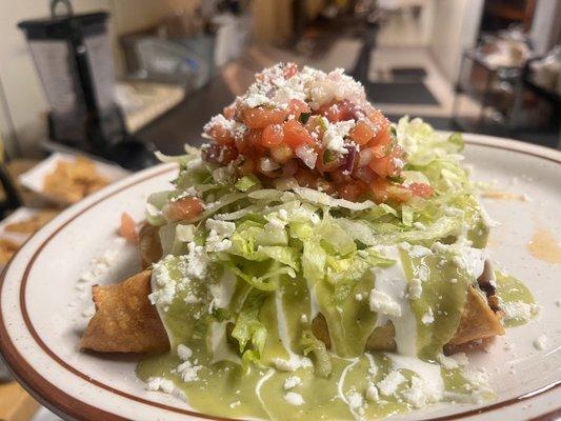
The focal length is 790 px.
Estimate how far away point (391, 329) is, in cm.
25.9
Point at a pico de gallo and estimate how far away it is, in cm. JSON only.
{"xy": [311, 137], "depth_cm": 27.9}
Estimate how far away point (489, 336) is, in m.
0.26
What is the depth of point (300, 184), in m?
0.28
